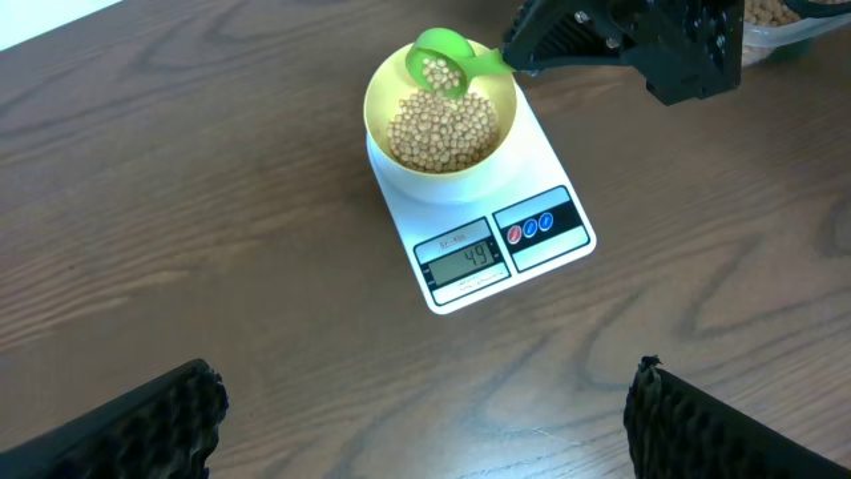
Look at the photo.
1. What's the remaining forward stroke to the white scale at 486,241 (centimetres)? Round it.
Measured along the approach axis, the fingertips are short of the white scale at 486,241 by 26 cm.
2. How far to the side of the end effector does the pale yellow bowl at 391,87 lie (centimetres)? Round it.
The side offset from the fingertips to the pale yellow bowl at 391,87 works out to 3 cm left.
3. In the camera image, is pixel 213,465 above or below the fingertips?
Pixel 213,465 appears below the fingertips in the camera image.
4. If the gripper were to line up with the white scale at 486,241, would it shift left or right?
Relative to my fingers, the white scale at 486,241 is on my right.
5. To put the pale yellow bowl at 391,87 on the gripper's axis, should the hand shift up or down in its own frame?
In the end effector's frame, the vertical direction toward the pale yellow bowl at 391,87 is up.
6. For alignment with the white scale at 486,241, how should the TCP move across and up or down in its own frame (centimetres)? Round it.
The in-plane displacement from the gripper axis to the white scale at 486,241 amounts to 5 cm right and 9 cm down.
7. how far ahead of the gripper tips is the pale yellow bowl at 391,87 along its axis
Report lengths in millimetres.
The forward offset of the pale yellow bowl at 391,87 from the gripper's fingertips along the gripper's pointing direction is 307 mm.
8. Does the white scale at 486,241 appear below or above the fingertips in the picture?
In the picture, the white scale at 486,241 is above the fingertips.
